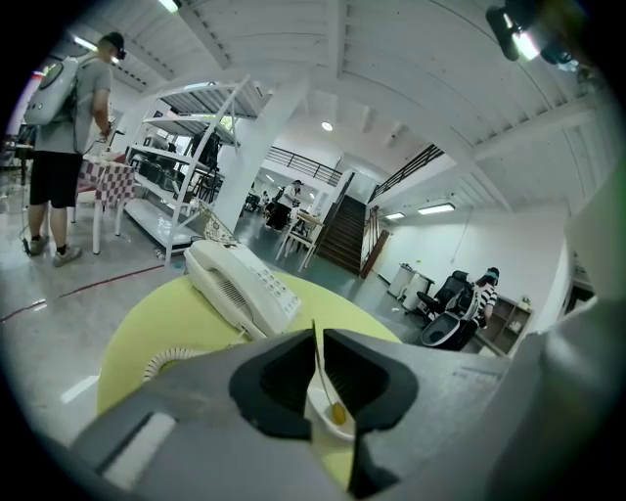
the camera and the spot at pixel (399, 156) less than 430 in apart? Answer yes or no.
yes
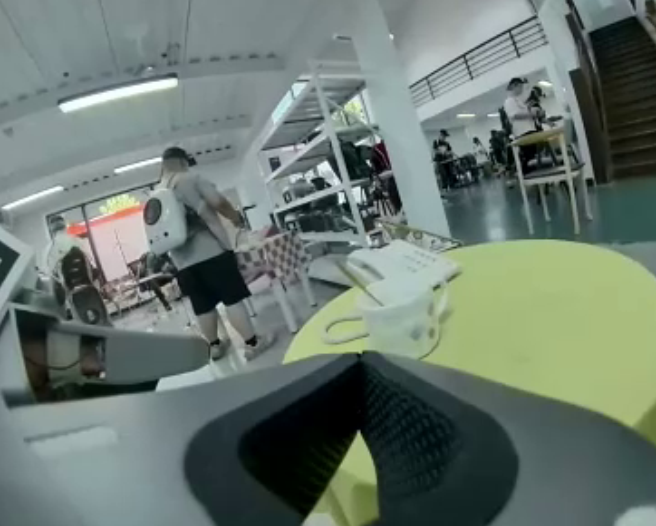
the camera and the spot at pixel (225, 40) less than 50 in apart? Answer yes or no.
no
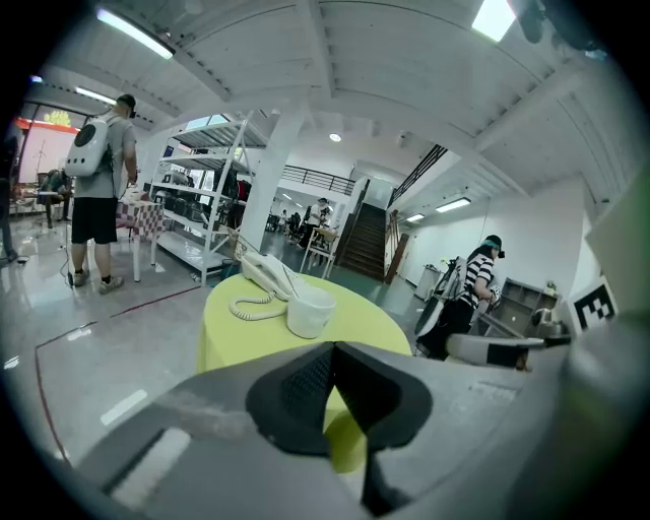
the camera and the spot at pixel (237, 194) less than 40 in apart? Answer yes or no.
no
